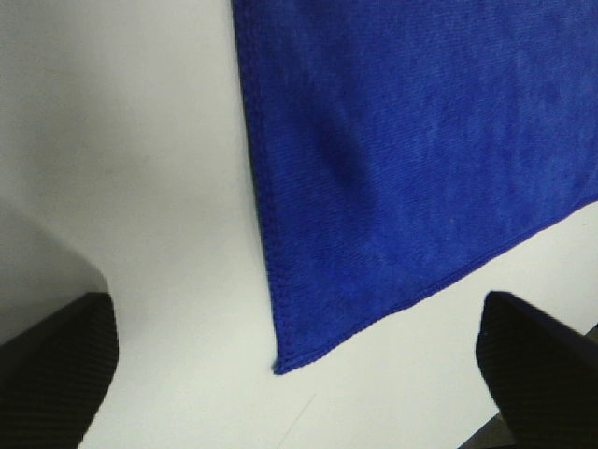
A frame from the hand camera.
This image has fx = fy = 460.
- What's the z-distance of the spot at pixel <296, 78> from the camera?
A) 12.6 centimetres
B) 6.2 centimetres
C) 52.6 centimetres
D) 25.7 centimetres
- A
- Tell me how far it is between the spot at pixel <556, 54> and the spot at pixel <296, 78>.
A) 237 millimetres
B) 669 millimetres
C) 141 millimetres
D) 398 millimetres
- C
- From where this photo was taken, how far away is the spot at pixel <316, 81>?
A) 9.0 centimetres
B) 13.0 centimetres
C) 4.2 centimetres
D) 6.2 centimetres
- B
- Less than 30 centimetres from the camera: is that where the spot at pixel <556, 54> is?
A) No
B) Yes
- B
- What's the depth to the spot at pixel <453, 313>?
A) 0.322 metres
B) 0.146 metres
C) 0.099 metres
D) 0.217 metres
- D
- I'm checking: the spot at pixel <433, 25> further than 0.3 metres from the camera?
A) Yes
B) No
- B
